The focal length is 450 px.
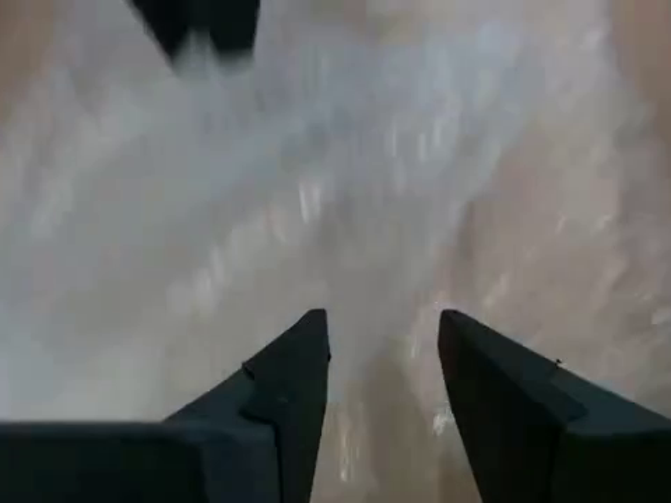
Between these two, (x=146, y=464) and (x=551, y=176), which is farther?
(x=551, y=176)

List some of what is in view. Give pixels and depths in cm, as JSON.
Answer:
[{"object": "blurred bubble wrap", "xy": [318, 183], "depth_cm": 16.8}]

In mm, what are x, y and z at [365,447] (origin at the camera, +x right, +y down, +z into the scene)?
(9, 56, 127)

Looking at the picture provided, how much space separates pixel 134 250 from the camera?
190 millimetres

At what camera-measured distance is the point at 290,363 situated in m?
0.074

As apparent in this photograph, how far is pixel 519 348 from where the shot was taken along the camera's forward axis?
3.23 inches

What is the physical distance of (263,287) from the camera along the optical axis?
0.525 feet

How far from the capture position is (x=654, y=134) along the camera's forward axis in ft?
0.426

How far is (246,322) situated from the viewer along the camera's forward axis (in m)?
0.157

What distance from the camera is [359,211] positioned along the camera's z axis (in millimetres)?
157

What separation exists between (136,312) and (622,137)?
0.179m

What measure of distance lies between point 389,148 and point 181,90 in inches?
4.62

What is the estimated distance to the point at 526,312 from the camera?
0.125 m

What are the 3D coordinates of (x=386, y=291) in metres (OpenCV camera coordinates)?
(0.016, 0.013, 0.143)

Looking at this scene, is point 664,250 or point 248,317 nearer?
point 664,250

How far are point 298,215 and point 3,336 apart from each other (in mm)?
145

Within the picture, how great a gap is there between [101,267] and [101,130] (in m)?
0.080

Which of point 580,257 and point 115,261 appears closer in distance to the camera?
point 580,257
